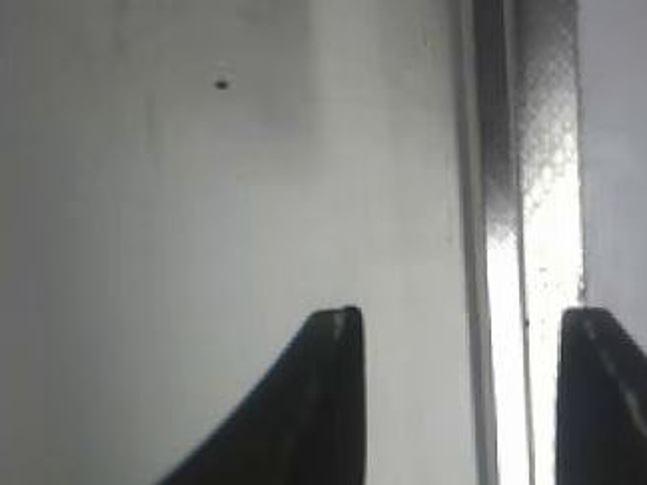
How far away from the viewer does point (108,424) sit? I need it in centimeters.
18.2 centimeters
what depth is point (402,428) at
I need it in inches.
7.2 inches
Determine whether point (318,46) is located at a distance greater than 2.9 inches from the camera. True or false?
true
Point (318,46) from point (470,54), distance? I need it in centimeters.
2.5 centimeters
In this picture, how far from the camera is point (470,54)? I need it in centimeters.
15.6 centimeters
